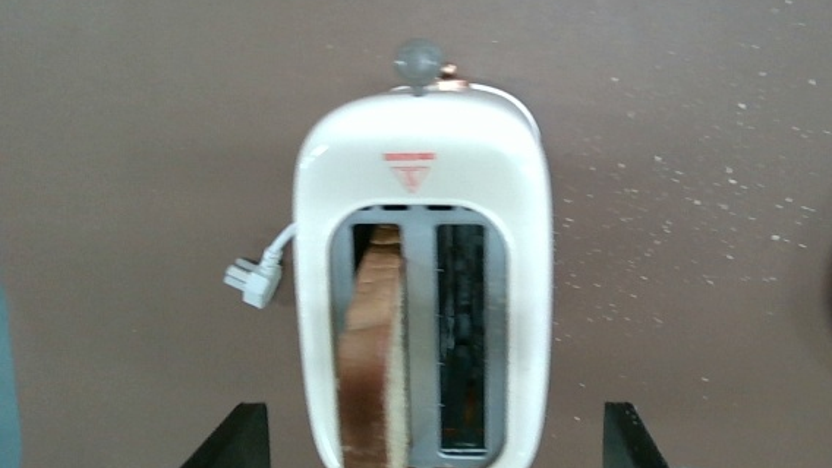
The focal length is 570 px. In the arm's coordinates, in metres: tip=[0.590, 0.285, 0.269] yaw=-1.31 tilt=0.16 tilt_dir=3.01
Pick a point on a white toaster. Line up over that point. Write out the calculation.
White toaster: pixel (330, 223)
Going straight down, the gripper lands at: (468, 263)
Gap right in the image ≈ -0.066 m
Gap up in the image ≈ 0.026 m
Image right, in the arm's axes = (cos(yaw), sin(yaw)) = (cos(-1.31), sin(-1.31)) = (0.258, -0.966)
Image up, in the arm's axes = (-sin(yaw), cos(yaw)) = (0.966, 0.258)
Move = gap right × image right + gap up × image up = -0.066 × (0.258, -0.966) + 0.026 × (0.966, 0.258) = (0.008, 0.070) m
Target = tip + move = (0.590, 0.285) + (0.008, 0.070) = (0.598, 0.355) m
Distance to move = √(0.008² + 0.070²) = 0.070 m
Lined up before moving (within 0.02 m)? 0.070 ≥ 0.02, so no
